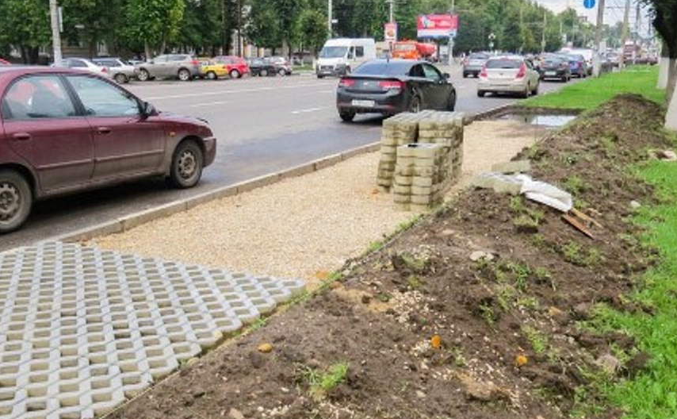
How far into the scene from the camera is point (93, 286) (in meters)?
4.61

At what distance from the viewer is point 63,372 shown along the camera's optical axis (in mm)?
3341

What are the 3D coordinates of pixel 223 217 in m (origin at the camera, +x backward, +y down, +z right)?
(-6.90, 0.08, -1.18)

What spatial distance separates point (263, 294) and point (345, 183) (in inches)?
172

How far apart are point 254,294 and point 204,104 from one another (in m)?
16.0

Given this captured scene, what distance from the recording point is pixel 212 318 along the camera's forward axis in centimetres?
410

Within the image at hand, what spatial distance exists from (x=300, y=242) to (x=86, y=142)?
2525 mm

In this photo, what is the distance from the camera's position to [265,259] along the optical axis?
5.57 m

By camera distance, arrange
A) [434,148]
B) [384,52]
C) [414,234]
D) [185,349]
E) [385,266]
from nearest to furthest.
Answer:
[185,349]
[385,266]
[414,234]
[434,148]
[384,52]

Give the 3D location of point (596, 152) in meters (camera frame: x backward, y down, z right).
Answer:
(-10.49, -0.86, 3.85)

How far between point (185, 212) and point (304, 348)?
13.4 feet

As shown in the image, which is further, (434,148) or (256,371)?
(434,148)

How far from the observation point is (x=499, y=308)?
426 centimetres

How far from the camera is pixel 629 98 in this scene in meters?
20.0

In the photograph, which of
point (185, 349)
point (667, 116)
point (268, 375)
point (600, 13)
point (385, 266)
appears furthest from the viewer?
point (600, 13)

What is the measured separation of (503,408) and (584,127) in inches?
423

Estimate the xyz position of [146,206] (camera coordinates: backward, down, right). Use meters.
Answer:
(-7.48, -0.03, -2.14)

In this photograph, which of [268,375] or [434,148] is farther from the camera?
[434,148]

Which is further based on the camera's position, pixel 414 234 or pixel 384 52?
pixel 384 52

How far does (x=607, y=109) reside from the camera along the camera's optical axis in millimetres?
16453

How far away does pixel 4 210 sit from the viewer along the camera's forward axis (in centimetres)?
620

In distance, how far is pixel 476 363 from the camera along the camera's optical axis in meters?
3.67

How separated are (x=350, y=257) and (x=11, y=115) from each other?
3.41 m
